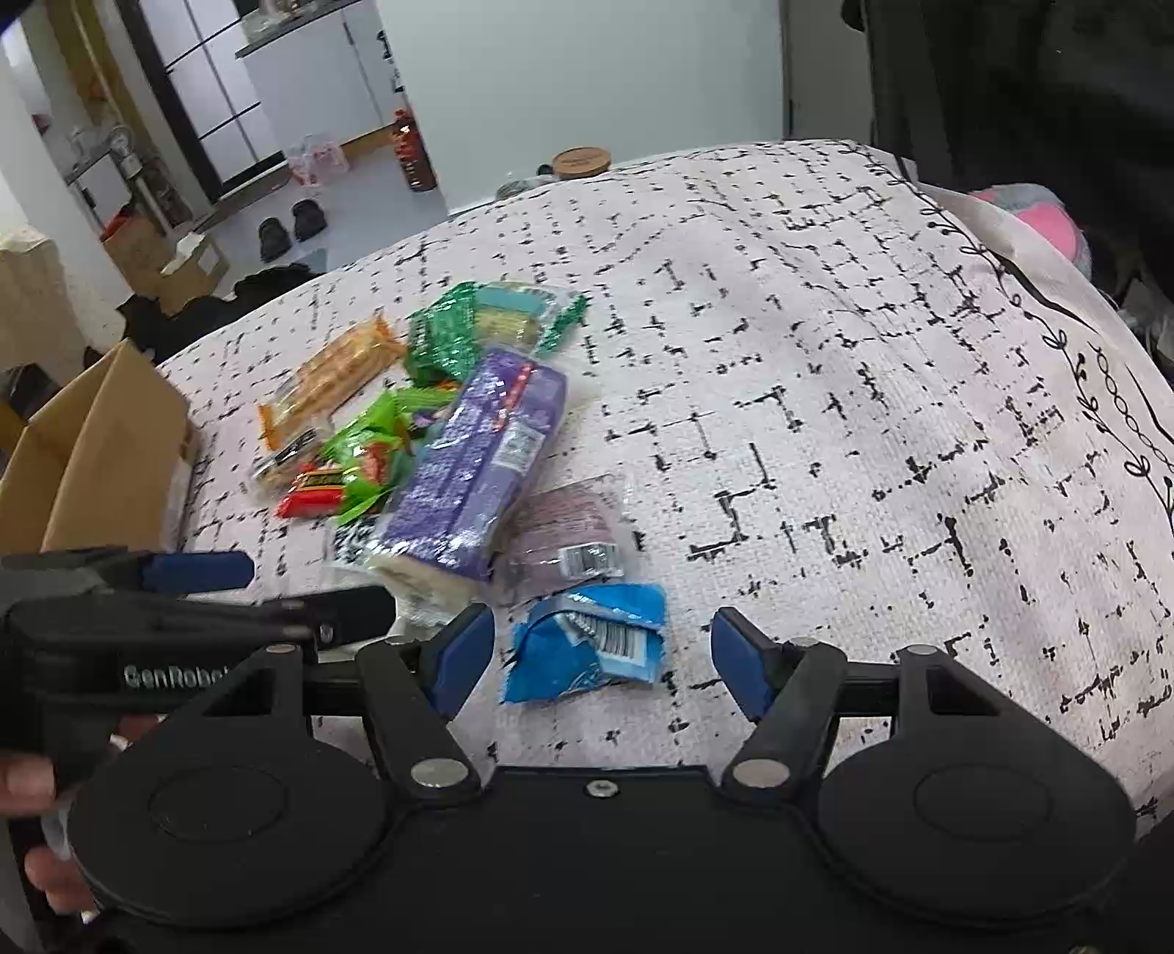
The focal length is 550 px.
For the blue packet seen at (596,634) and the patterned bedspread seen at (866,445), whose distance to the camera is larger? The patterned bedspread.
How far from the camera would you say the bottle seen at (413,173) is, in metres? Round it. 1.44 metres.
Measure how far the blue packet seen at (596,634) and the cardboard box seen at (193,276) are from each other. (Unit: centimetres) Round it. 197 centimetres.
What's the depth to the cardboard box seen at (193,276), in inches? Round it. 54 inches.
